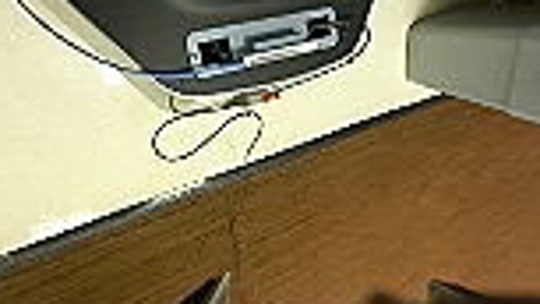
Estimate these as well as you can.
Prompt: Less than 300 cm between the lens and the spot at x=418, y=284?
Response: yes

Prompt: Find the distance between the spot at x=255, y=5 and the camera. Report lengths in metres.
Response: about 0.401 m

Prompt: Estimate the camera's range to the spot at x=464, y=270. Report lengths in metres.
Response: about 1.949 m

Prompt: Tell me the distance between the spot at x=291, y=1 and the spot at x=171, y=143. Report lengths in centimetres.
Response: about 48.0 cm

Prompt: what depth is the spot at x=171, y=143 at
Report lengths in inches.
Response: about 30.7 in

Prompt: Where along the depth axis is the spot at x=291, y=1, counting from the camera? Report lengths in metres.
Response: about 0.424 m

